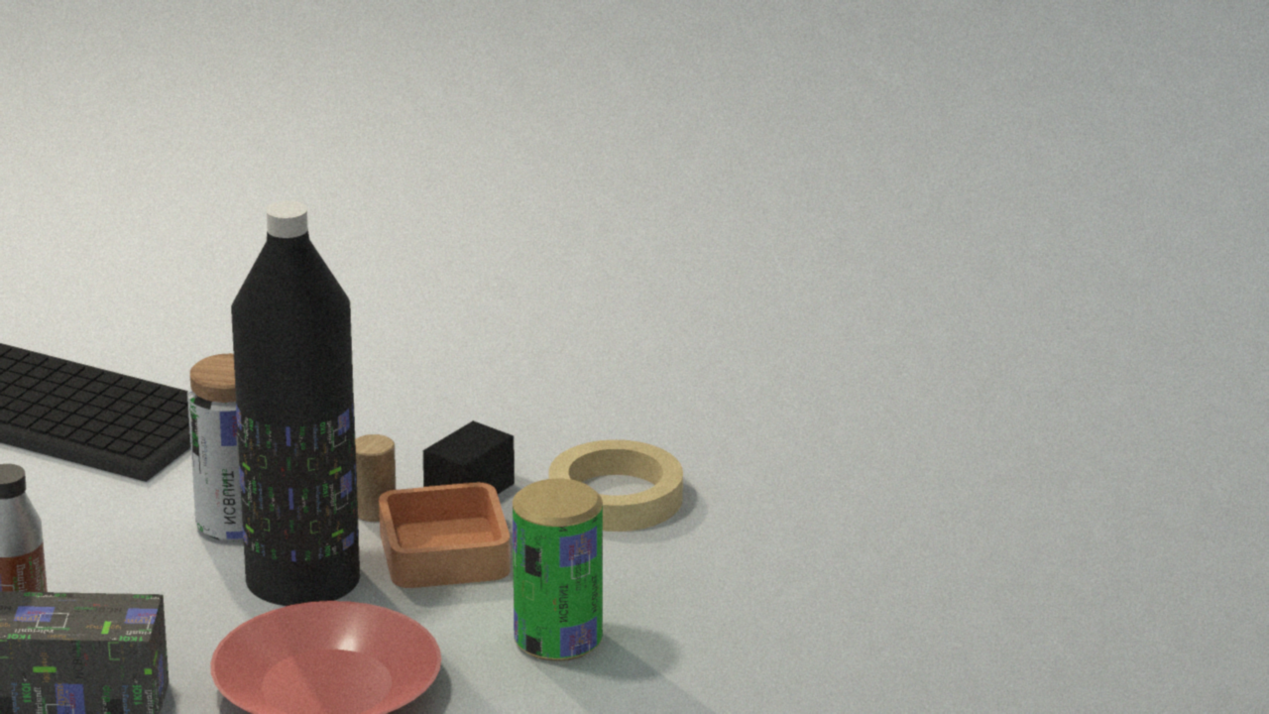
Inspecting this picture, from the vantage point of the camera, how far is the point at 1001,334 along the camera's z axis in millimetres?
3004

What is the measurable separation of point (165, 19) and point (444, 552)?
121.7cm

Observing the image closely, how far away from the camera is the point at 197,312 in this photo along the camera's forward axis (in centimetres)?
303.3

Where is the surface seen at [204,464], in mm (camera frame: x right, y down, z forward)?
(-332, 83, 2646)

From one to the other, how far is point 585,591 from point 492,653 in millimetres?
91

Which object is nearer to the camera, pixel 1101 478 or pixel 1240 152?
pixel 1101 478

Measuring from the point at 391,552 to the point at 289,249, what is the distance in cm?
26.9

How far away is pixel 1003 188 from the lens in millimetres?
3279

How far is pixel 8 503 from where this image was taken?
2.482 meters

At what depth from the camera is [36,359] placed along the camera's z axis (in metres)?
2.914

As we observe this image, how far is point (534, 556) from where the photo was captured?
2485 mm

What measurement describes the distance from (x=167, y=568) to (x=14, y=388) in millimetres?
309

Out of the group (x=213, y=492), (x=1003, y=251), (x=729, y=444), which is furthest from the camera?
(x=1003, y=251)

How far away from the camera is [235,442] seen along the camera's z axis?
263.1 centimetres

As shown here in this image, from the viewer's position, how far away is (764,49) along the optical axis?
11.778 ft

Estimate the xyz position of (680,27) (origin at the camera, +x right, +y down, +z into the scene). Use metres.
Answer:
(0.049, -0.351, 3.643)

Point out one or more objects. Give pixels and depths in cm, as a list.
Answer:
- cylinder (374, 473): 268.5 cm
- tray (444, 535): 268.3 cm

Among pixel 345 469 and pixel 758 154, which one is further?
pixel 758 154
